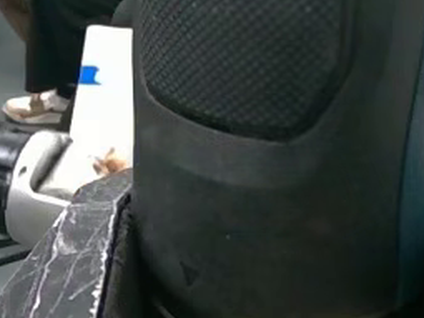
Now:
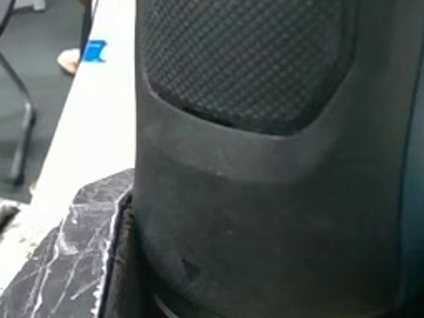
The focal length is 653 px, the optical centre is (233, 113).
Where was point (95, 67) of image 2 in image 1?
[93, 88]
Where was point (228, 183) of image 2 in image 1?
on the gripper
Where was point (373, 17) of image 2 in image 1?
on the gripper
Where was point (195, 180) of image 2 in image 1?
on the gripper
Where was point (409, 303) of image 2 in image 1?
on the gripper
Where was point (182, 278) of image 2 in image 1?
on the gripper
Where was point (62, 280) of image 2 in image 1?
on the gripper
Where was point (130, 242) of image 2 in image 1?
on the gripper
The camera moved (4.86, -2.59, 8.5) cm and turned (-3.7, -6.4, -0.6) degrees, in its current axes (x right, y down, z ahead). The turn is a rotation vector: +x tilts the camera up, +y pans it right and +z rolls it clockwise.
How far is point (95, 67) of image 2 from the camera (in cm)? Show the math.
Same point in image 1: (93, 88)
Lens distortion: small
Without the rotation = (93, 88) rotated by (3.7, 6.4, 0.6) degrees = (168, 45)
Disparity in x = 168 - 95 = 73 px
Pixels from centre = 168 - 233 = -65 px
Depth = (focal length · move right - pixels from centre · move ahead) / disparity = (653 · 4.86 - (-65) · 8.5) / 73 = (3173.58 - (-552.5)) / 73 = 3726.08 / 73 = 51.0 cm
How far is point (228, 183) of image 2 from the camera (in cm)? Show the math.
Same point in image 1: it moves with the camera, so can't triangulate
Depth ≈ 6.5 cm
